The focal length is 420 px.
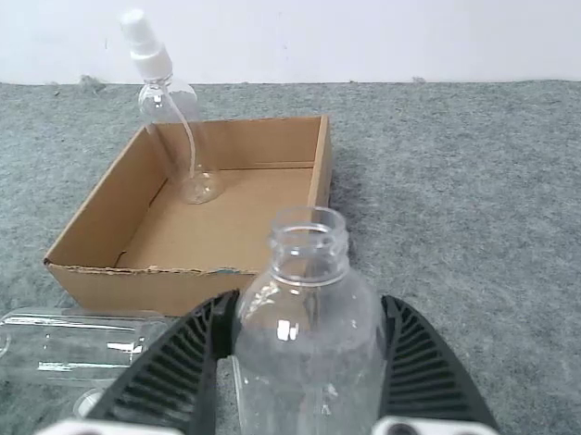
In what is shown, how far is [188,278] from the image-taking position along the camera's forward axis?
228 millimetres

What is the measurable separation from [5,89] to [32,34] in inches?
4.23

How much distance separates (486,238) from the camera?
27.2 centimetres

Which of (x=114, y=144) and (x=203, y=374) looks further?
(x=114, y=144)

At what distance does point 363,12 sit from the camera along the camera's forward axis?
0.400 m

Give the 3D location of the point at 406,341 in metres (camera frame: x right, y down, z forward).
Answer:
(0.029, 0.031, 0.103)

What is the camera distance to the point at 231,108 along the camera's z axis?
0.451 metres

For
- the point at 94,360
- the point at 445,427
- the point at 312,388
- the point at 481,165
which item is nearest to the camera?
the point at 445,427

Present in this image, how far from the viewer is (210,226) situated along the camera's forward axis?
32.2 centimetres

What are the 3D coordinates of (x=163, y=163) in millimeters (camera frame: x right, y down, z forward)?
(-100, -43, 333)

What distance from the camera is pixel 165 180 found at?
367mm

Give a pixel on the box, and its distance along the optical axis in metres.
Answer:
(134,285), 0.241 metres

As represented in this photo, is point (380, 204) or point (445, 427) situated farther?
point (380, 204)

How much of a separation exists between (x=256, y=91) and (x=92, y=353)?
0.326 m

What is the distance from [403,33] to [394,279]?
263 mm

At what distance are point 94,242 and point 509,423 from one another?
0.867 feet

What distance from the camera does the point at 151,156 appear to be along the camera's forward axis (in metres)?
0.347

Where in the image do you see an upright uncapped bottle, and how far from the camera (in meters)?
(309, 349), 0.106 meters

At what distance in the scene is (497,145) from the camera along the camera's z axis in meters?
0.338
